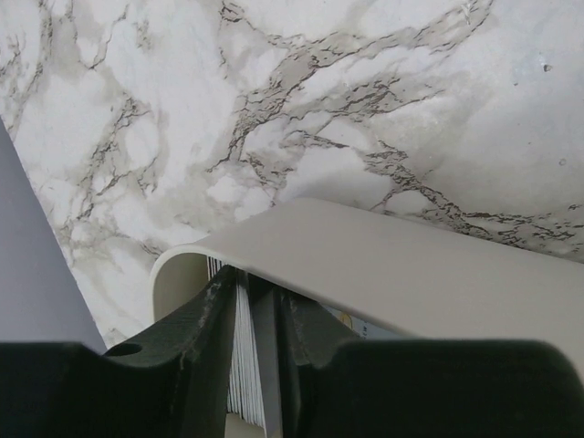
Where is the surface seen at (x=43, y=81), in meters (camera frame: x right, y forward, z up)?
(-0.177, 0.273, 0.098)

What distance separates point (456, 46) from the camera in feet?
0.465

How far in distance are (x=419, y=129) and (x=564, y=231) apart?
63 mm

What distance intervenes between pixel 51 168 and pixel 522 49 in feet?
1.034

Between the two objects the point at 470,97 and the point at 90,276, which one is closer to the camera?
the point at 470,97

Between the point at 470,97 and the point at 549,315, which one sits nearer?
the point at 549,315

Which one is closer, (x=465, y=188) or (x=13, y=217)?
(x=465, y=188)

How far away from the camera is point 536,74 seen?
0.133 m

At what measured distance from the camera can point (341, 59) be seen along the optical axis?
0.163 m

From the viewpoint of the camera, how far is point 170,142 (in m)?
0.228

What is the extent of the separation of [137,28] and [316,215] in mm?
148

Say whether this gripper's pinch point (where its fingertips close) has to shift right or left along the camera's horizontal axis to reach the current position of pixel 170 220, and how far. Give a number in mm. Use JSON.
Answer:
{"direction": "left", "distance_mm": 65}

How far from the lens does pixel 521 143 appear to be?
14.1 centimetres

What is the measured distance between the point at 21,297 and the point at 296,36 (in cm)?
33.5

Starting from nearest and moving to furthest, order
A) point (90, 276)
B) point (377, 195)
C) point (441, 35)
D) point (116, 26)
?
1. point (441, 35)
2. point (377, 195)
3. point (116, 26)
4. point (90, 276)

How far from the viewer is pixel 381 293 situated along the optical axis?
11.8 cm

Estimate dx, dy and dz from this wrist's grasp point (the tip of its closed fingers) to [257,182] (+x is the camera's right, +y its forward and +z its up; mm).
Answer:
(-5, 56, 39)

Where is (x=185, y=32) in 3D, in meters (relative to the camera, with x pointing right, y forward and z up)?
(-0.054, 0.198, 0.094)

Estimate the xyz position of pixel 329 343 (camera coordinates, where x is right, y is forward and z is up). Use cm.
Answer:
(0.7, 7.8, -2.4)

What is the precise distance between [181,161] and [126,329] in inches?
6.75

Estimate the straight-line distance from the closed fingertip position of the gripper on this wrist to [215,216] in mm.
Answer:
88

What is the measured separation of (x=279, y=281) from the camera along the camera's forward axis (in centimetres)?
12.2

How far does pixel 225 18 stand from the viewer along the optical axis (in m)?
0.184

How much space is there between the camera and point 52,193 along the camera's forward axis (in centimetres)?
31.3

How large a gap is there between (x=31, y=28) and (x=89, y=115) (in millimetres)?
74

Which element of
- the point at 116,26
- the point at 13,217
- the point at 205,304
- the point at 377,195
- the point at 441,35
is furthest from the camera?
the point at 13,217

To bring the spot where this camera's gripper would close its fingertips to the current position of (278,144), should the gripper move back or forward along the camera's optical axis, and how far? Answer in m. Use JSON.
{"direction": "forward", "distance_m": 0.043}
